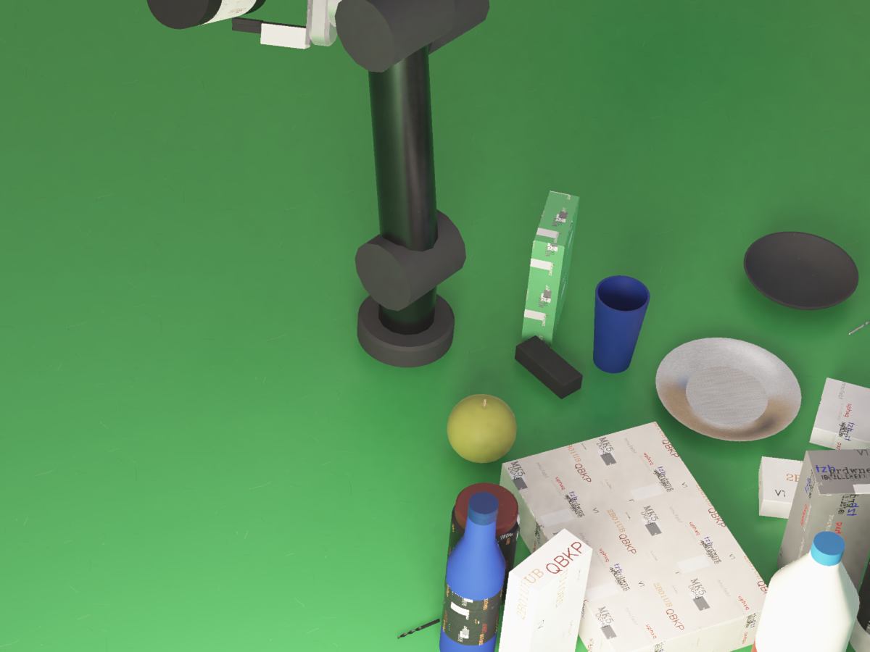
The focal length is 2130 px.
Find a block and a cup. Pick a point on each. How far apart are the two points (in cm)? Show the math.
Block: pixel (548, 366), depth ≈ 256.8 cm
Cup: pixel (618, 321), depth ≈ 253.1 cm
Offset in the image plane ≈ 9.8 cm
Depth offset = 256.8 - 253.1 = 3.7 cm
Distance = sqrt(offset in the image plane^2 + depth offset^2) = sqrt(9.8^2 + 3.7^2) = 10.5 cm
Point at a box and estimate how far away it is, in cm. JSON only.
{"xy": [831, 507], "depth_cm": 224.1}
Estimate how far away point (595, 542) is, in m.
2.327
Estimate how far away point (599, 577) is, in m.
2.291
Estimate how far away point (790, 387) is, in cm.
258.3
